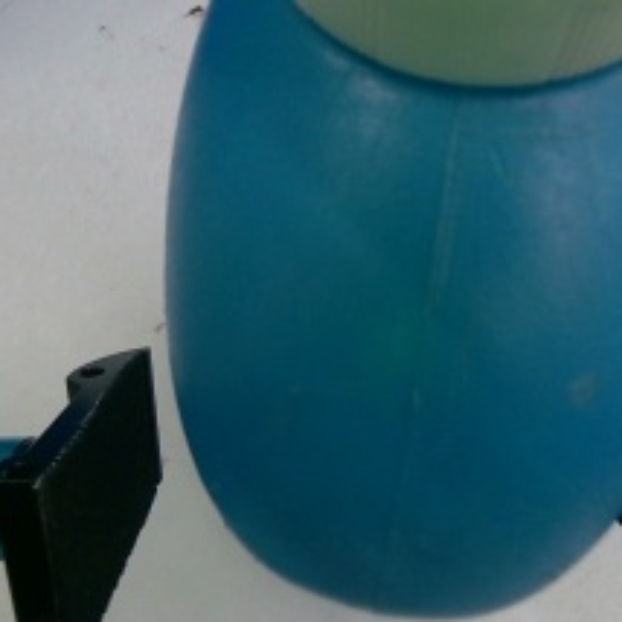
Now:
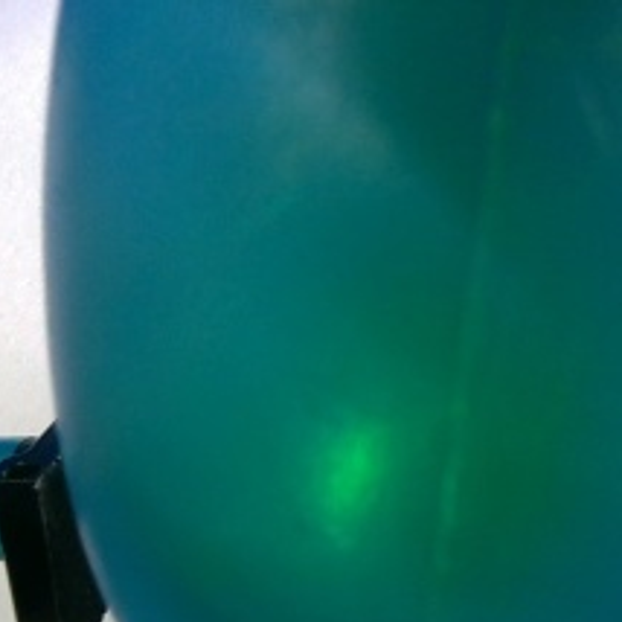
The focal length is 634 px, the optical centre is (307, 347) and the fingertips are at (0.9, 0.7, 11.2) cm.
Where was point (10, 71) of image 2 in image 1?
[46, 85]
